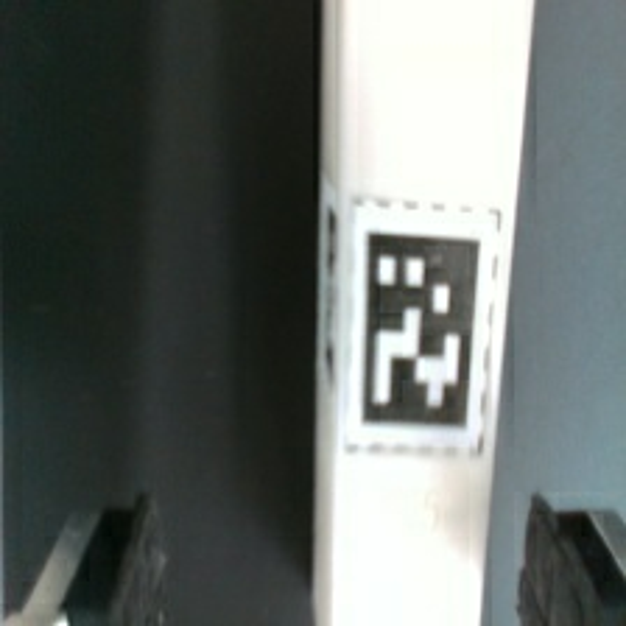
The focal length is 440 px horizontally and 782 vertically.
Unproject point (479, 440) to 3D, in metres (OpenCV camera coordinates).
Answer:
(0.039, 0.018, 0.106)

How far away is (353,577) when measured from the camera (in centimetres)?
11.0

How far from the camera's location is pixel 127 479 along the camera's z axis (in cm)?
14.0

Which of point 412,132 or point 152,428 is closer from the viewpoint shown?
point 412,132

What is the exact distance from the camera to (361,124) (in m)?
0.094

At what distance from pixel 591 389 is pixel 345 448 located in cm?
9.5

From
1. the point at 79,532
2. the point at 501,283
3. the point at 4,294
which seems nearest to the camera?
the point at 79,532

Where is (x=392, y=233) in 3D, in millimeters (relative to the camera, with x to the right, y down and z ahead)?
(17, -9, 98)

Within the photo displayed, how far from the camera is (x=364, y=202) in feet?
0.317

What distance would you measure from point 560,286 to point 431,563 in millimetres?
71

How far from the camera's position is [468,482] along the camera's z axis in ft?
0.354

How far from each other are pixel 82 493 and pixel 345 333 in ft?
0.308

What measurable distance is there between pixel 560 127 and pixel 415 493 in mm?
82

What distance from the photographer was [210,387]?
139 millimetres

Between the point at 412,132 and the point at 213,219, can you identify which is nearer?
the point at 412,132

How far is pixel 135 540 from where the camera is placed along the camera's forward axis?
7.7cm

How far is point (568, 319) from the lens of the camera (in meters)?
0.144

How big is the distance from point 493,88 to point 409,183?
0.82 inches

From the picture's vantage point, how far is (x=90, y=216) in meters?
0.130

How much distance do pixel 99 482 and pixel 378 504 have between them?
90 millimetres

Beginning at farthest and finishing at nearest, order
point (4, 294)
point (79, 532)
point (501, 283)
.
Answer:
point (4, 294) → point (501, 283) → point (79, 532)

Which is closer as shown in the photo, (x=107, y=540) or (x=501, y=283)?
(x=107, y=540)

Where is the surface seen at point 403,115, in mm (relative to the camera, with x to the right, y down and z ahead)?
(18, -23, 94)
